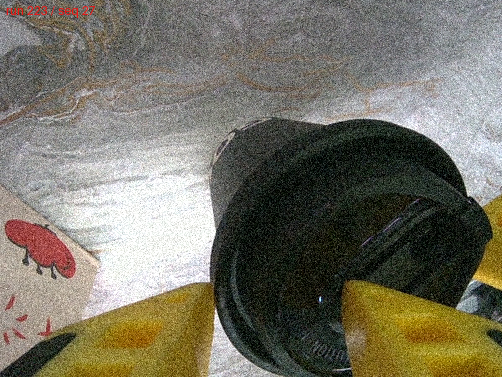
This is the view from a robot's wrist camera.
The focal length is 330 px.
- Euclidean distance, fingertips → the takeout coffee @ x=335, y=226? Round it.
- roughly 3 centimeters
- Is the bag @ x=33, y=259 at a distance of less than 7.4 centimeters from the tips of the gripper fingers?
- no
